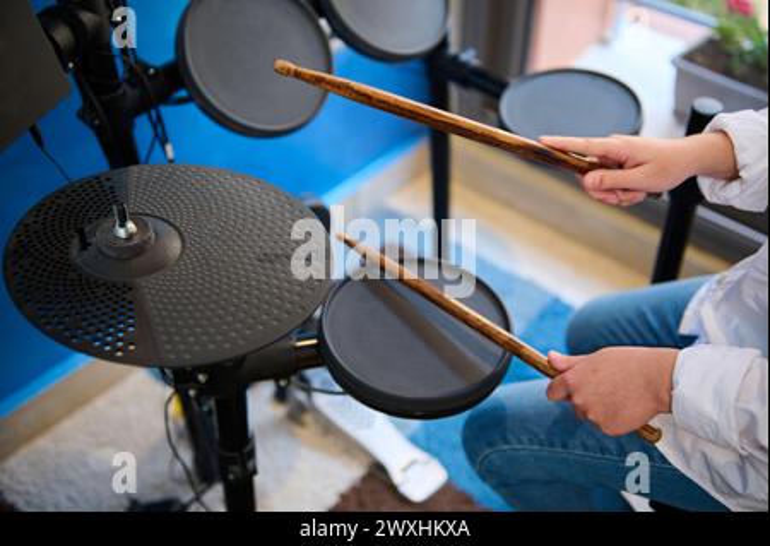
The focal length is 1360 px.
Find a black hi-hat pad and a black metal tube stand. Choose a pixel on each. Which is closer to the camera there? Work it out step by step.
Black hi-hat pad: pixel (165, 266), depth ≈ 118.6 cm
Black metal tube stand: pixel (440, 151), depth ≈ 179.5 cm
Compare the depths: 118.6 < 179.5
Closer to the camera: black hi-hat pad
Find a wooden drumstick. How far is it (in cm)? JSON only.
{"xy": [438, 118], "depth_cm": 125.1}
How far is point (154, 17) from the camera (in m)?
1.57
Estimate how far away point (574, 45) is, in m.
2.18
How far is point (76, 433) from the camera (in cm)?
175.4
